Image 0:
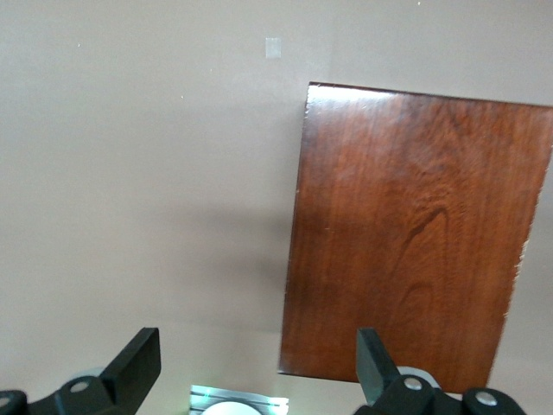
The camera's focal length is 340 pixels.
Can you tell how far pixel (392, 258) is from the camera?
37.4 centimetres
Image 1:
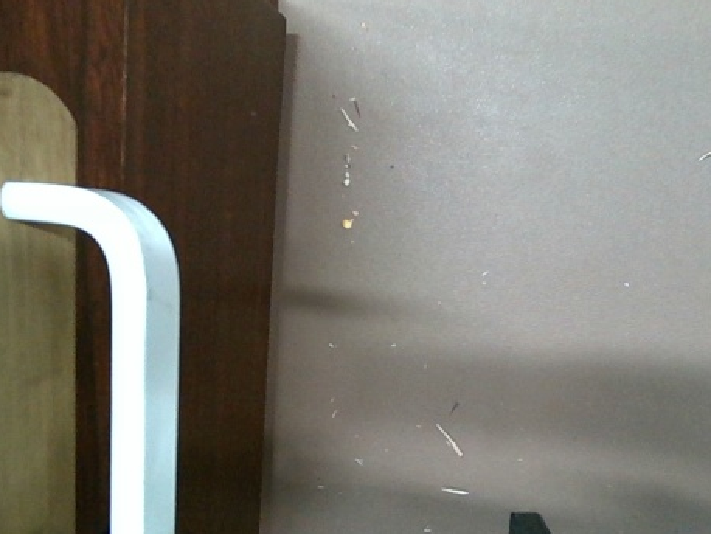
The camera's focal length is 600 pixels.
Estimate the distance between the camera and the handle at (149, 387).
11.5 centimetres
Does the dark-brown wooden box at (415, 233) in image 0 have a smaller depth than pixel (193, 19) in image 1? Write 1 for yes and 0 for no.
0
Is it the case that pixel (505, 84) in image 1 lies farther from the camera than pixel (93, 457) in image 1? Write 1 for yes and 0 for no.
1
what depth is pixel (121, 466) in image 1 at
11.6 centimetres
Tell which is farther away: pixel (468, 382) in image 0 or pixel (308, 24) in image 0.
Pixel (308, 24) in image 0
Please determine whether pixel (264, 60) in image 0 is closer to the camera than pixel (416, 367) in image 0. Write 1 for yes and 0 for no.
0
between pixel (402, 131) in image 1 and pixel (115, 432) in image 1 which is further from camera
Pixel (402, 131) in image 1
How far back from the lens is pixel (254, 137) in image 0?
56.0 centimetres
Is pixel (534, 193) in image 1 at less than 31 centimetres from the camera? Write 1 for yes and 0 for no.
1
